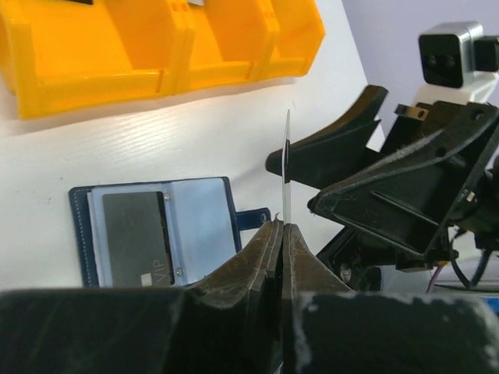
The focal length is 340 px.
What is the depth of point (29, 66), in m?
0.200
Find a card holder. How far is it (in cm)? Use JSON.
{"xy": [157, 227], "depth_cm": 29.8}
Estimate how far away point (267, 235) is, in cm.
12.2
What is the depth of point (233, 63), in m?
0.352
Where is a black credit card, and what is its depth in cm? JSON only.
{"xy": [135, 212], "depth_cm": 28.6}
